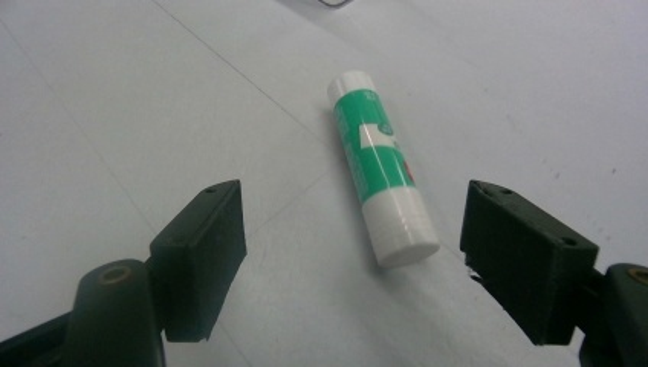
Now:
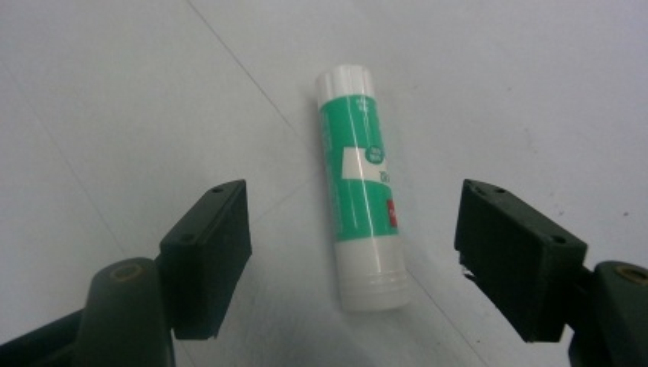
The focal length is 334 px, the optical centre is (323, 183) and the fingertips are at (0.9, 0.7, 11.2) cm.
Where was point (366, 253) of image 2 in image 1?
[387, 201]
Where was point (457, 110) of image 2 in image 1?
[448, 108]
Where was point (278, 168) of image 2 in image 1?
[301, 163]
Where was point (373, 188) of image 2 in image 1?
[389, 152]
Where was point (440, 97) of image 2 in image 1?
[431, 99]
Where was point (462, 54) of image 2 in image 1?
[442, 69]
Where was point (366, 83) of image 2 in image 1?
[369, 82]
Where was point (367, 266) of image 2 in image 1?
[391, 211]
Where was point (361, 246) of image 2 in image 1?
[383, 197]
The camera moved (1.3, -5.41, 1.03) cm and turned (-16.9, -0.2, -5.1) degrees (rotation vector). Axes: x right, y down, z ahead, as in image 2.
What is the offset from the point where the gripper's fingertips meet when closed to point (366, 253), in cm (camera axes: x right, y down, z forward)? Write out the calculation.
In image 1: (387, 201)
Lens distortion: small
With the camera's turn undone = (387, 201) rotated by (16.9, 0.2, 5.1) degrees = (392, 107)
Parallax in y = 107 − 253 = -146 px
Pixels from centre = 107 − 183 = -76 px
Depth = (focal length × move down − pixels from centre × move ahead) ÷ parallax = (334 × (-5.41) − (-76) × 1.03) ÷ (-146) = (-1806.94 − (-78.28)) ÷ (-146) = -1728.66 ÷ (-146) = 11.8 cm
Right of the camera = (x − centre x) × depth ÷ focal length = (366 − 323) × 11.8 ÷ 334 = 1.5 cm
Down from the camera = (y − centre y) × depth ÷ focal length = (253 − 183) × 11.8 ÷ 334 = 2.5 cm
Offset = (right, down, depth) − fingertips = (1.5, 2.5, 11.8) − (0.9, 0.7, 11.2) = (0.6, 1.8, 0.6) cm
Is that point where the fingertips would close? no
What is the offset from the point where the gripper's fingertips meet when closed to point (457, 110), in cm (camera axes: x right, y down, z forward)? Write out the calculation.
In image 1: (448, 108)
Lens distortion: small
With the camera's turn undone = (448, 108) rotated by (16.9, 0.2, 5.1) degrees = (476, 7)
Parallax in y = 7 − 110 = -103 px
Pixels from centre = 7 − 183 = -176 px
Depth = (focal length × move down − pixels from centre × move ahead) ÷ parallax = (334 × (-5.41) − (-176) × 1.03) ÷ (-103) = (-1806.94 − (-181.28)) ÷ (-103) = -1625.66 ÷ (-103) = 15.8 cm
Right of the camera = (x − centre x) × depth ÷ focal length = (457 − 323) × 15.8 ÷ 334 = 6.3 cm
Down from the camera = (y − centre y) × depth ÷ focal length = (110 − 183) × 15.8 ÷ 334 = -3.5 cm
Offset = (right, down, depth) − fingertips = (6.3, -3.5, 15.8) − (0.9, 0.7, 11.2) = (5.4, -4.2, 4.6) cm
Is that point where the fingertips would close? no
